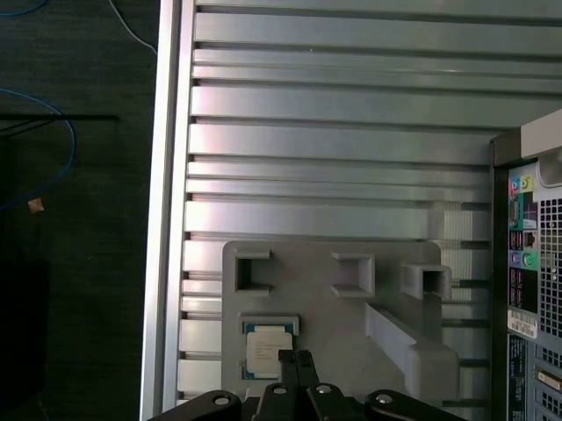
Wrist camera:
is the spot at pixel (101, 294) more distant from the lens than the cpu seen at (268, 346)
yes

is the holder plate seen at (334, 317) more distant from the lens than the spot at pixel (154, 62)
no

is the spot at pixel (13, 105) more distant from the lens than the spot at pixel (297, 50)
yes

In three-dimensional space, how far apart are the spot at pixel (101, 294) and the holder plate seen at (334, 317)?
1102 millimetres

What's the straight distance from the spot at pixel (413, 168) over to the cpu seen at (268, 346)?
228 millimetres

